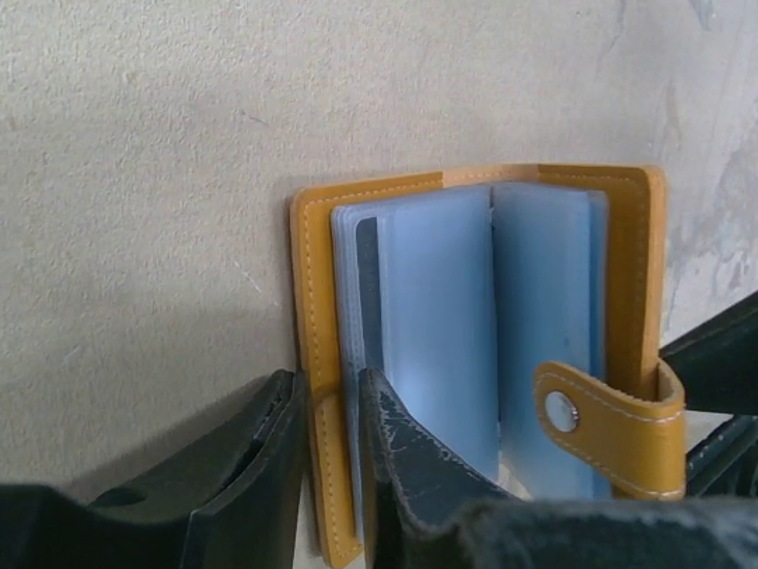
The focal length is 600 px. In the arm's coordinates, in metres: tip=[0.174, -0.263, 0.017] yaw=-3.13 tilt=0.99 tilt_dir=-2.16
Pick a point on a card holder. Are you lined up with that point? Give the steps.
Card holder: at (625, 443)
Where the gripper would land if it went straight down: (324, 382)
Gap right in the image ≈ 0.031 m
Gap up in the image ≈ -0.006 m
Image right, in the arm's axes = (cos(yaw), sin(yaw)) = (cos(-3.13), sin(-3.13)) = (-1.000, -0.012)
Image up, in the arm's axes = (-sin(yaw), cos(yaw)) = (0.012, -1.000)
Move = gap right × image right + gap up × image up = 0.031 × (-1.000, -0.012) + (-0.006) × (0.012, -1.000) = (-0.031, 0.006) m
Goal = tip + move = (0.174, -0.263) + (-0.031, 0.006) = (0.143, -0.257) m
Length of the move = √((-0.031)² + 0.006²) = 0.032 m
Lined up (within 0.02 m)? 0.032 ≥ 0.02, so no
